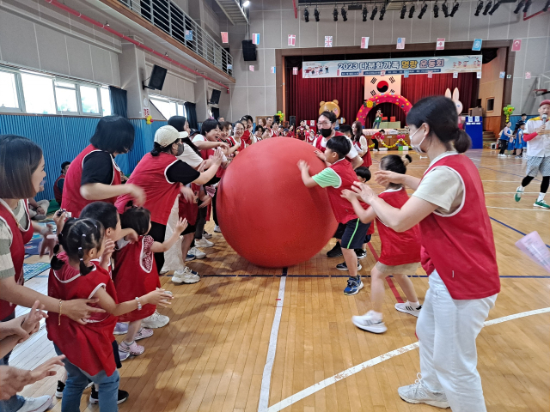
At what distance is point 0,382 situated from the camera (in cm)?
124

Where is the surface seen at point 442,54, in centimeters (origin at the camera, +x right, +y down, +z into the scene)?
(908, -824, 1997)

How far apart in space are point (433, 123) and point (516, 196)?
6.68 metres

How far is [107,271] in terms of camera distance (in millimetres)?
1950

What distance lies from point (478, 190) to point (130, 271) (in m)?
2.26

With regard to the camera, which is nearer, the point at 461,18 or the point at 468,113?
the point at 461,18

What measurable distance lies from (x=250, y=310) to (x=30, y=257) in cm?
339

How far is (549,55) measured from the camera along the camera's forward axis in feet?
60.8

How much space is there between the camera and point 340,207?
3582 mm

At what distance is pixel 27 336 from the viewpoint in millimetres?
1522

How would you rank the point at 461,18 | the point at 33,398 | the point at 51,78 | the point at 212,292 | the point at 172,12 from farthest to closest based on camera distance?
1. the point at 461,18
2. the point at 172,12
3. the point at 51,78
4. the point at 212,292
5. the point at 33,398

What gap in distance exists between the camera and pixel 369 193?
205 cm

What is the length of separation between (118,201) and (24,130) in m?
5.72

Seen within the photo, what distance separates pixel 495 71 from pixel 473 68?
383cm

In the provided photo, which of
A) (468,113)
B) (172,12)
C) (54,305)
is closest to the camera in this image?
(54,305)

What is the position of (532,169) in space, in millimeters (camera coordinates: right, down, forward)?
(4665, -662, 6660)

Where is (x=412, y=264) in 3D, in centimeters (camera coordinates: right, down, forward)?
(112, 48, 298)

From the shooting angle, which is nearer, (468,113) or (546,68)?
(546,68)

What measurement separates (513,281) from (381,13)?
56.5 ft

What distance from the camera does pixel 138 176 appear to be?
122 inches

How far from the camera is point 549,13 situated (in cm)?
1788

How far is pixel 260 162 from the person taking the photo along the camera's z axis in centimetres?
368

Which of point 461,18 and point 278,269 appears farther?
point 461,18
